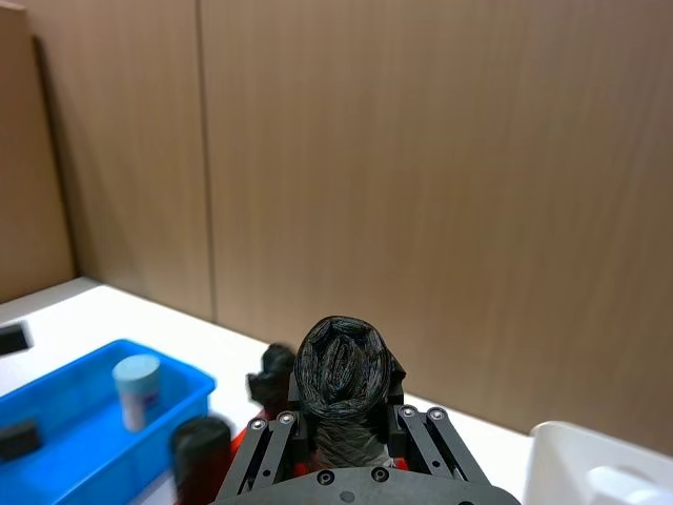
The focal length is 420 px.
Prompt: From where this photo was taken, how far away is the spot at pixel x=608, y=253?
Response: ~429 mm

Prompt: From where this photo was taken, how far away is the spot at pixel x=456, y=362?
Response: ~547 mm

Prompt: From where this photo was taken, how far away is the spot at pixel x=327, y=180?
Response: ~560 mm

Prompt: From where this photo was taken, how far away is the spot at pixel x=582, y=288?
Response: ~450 mm

Prompt: From where this photo was taken, how far away is the spot at pixel x=181, y=268?
Response: ~746 mm

Prompt: From where this photo was taken, how far away is the spot at pixel x=414, y=198?
Response: ~510 mm

Prompt: how far away is the spot at pixel x=109, y=391 from the camera in this shot
Response: ~550 mm

